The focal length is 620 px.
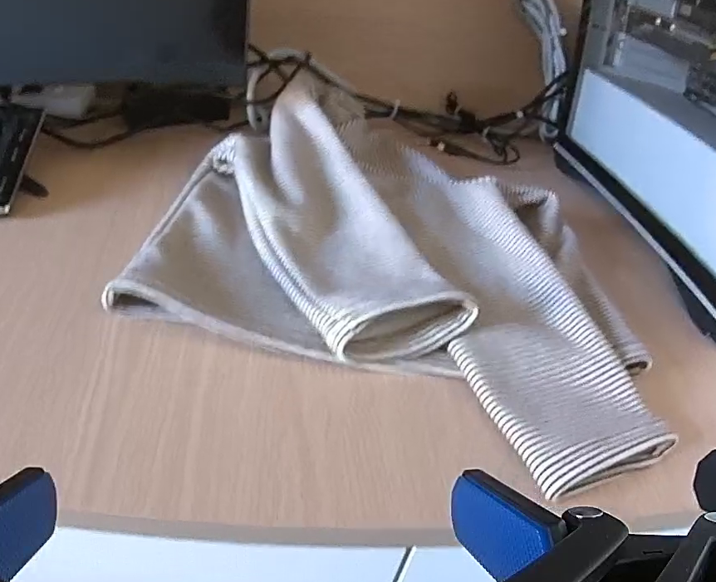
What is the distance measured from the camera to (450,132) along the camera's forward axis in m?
0.709

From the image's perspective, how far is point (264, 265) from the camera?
40.2cm

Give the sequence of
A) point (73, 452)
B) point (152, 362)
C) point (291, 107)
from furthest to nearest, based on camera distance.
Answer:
point (291, 107) > point (152, 362) > point (73, 452)

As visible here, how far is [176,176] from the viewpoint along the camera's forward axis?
0.523 m

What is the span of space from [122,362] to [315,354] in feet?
0.345

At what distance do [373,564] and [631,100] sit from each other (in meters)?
0.492

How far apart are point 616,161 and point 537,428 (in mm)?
381

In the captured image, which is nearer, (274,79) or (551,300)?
(551,300)

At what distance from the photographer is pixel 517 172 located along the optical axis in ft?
2.133

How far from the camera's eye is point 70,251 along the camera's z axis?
40.3cm

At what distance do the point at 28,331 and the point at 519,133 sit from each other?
1.957 feet

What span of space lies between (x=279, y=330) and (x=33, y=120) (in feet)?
1.052

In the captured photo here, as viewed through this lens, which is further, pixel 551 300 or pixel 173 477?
pixel 551 300

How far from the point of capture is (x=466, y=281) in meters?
0.408

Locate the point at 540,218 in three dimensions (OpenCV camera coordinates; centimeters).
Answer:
(14.8, -5.8, 48.9)

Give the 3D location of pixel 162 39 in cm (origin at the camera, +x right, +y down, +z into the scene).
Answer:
(-15.0, -20.5, 45.6)

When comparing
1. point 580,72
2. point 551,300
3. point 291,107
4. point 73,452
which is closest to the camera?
point 73,452

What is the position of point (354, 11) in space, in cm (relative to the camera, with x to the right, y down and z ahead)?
(0.5, -31.6, 65.8)

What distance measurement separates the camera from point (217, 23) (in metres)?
0.456

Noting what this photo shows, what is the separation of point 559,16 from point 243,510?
0.637 m

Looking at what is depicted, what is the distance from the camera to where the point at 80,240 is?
16.37 inches

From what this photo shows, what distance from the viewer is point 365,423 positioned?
309 mm
